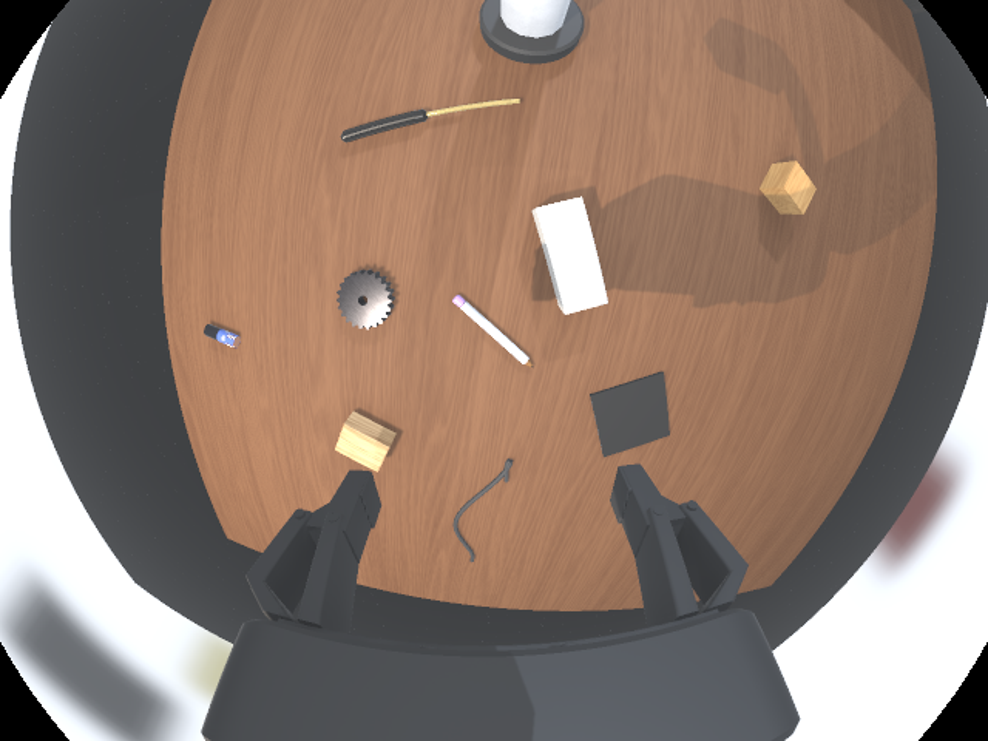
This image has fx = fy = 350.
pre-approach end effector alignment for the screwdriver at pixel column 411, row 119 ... left 0.067 meters, up 0.201 meters
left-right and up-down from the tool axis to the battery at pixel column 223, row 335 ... left 0.297 meters, up 0.018 meters
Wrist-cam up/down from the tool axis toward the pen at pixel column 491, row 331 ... up
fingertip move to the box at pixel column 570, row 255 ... right 0.060 meters, up 0.084 meters, forward 0.156 meters
